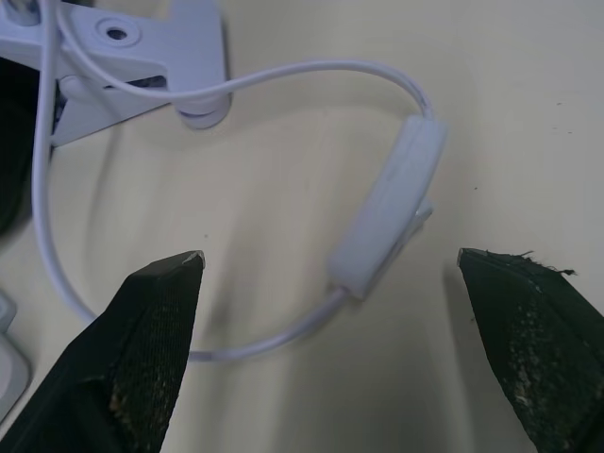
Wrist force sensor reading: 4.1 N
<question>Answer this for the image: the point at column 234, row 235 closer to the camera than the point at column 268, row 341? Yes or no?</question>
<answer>no</answer>
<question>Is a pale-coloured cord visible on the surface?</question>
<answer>Yes, a pale-coloured cord is visible on the surface.</answer>
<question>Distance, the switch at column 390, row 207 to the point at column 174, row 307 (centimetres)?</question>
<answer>6.7 cm or so.</answer>
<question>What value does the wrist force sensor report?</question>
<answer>The wrist force sensor reports 4.1 N.</answer>
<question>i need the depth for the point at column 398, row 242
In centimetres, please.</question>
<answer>The camera is 11.1 cm from the point at column 398, row 242.</answer>
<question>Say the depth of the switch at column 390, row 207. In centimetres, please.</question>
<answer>Roughly 11.2 cm.</answer>
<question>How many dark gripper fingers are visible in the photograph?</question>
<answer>Two dark gripper fingers are visible.</answer>
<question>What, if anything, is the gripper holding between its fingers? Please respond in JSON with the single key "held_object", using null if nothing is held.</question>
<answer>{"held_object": null}</answer>
